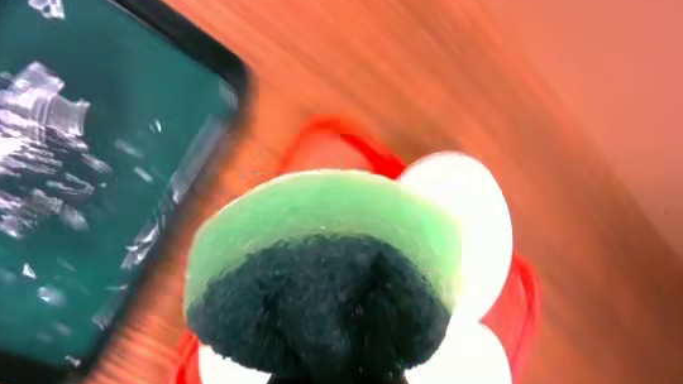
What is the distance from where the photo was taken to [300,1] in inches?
15.53

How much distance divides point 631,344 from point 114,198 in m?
0.80

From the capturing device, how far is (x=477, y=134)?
0.51 metres

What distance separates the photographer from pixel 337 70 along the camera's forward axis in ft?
1.35

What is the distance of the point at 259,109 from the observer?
1.213ft

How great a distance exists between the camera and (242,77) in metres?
0.36

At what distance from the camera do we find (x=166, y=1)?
33.4cm

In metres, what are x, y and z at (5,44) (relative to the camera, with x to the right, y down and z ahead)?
(-0.229, -0.100, 0.278)

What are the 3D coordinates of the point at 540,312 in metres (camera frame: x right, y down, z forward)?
(0.276, 0.167, 0.563)

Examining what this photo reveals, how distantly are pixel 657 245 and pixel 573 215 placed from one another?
26.8cm

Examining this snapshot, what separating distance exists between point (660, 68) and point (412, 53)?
287 mm

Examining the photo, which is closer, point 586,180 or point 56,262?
point 56,262

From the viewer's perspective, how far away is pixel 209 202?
34.4 centimetres

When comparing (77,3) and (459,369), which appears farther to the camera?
(459,369)

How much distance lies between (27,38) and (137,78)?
0.235ft

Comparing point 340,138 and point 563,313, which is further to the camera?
point 563,313

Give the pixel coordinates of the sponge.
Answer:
(329, 245)

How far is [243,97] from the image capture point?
0.36 m
